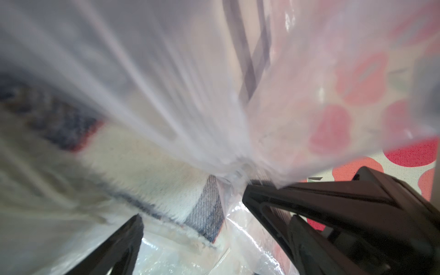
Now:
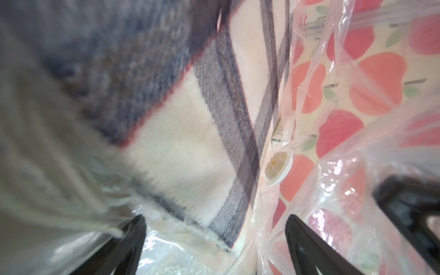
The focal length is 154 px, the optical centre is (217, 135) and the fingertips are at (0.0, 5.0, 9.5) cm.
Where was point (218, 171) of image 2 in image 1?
[187, 170]
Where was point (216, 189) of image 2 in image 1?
[187, 187]
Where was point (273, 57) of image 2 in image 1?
[247, 59]
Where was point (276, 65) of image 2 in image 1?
[252, 66]
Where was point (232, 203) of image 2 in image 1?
[208, 200]
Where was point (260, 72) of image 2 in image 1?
[231, 74]
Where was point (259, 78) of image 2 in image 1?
[231, 80]
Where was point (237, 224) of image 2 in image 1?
[217, 220]
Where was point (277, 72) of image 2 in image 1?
[254, 73]
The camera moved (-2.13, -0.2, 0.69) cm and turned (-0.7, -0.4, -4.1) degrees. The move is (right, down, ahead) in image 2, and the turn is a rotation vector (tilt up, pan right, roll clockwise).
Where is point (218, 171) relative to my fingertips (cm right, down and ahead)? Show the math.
Same point in image 1: (187, 170)
Lens distortion: small
Without the rotation = (187, 170) rotated by (0.7, 0.4, 4.1) degrees = (186, 166)
Shift in x = 186 - 218 = -32 px
Pixels from centre = 186 - 217 = -31 px
Depth = (focal length · move right - pixels from centre · move ahead) / shift = (154 · (-2.13) - (-31) · 0.69) / (-32) = (-328.02 - (-21.39)) / (-32) = -306.63 / (-32) = 9.6 cm
Right of the camera = (x - centre x) · depth / focal length = (218 - 217) · 9.6 / 154 = 0.1 cm
Down from the camera = (y - centre y) · depth / focal length = (171 - 135) · 9.6 / 154 = 2.2 cm
From the fingertips = (right, down, depth) - fingertips = (0.1, 2.2, 9.6) - (0.0, 5.0, 9.5) = (0.1, -2.8, 0.1) cm
Is that point where the fingertips would close? no
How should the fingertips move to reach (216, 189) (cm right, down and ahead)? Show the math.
Same point in image 1: (187, 187)
Lens distortion: small
Without the rotation = (187, 187) rotated by (0.7, 0.4, 4.1) degrees = (185, 183)
Shift in x = 185 - 216 = -31 px
Pixels from centre = 185 - 217 = -32 px
Depth = (focal length · move right - pixels from centre · move ahead) / shift = (154 · (-2.13) - (-32) · 0.69) / (-31) = (-328.02 - (-22.08)) / (-31) = -305.94 / (-31) = 9.9 cm
Right of the camera ≈ -0.1 cm
Down from the camera ≈ 3.3 cm
From the fingertips = (right, down, depth) - fingertips = (-0.1, 3.3, 9.9) - (0.0, 5.0, 9.5) = (-0.1, -1.7, 0.4) cm
Is that point where the fingertips would close? maybe
